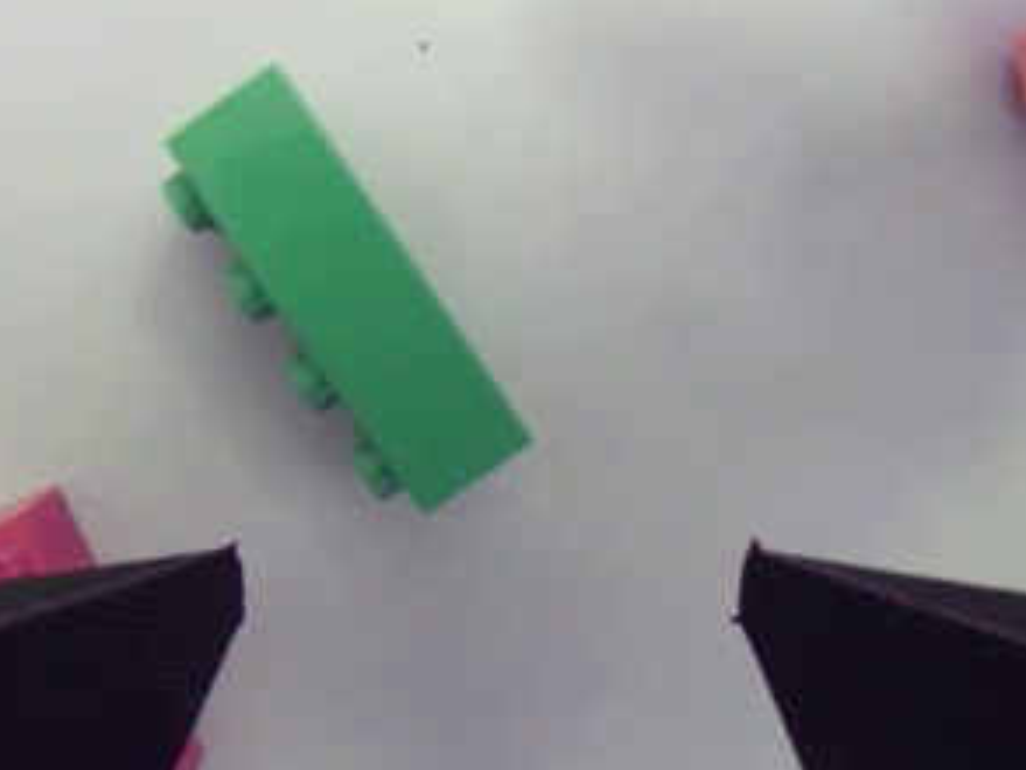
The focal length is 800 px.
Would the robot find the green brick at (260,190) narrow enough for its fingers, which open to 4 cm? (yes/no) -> yes
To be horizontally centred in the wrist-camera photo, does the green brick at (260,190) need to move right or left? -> right
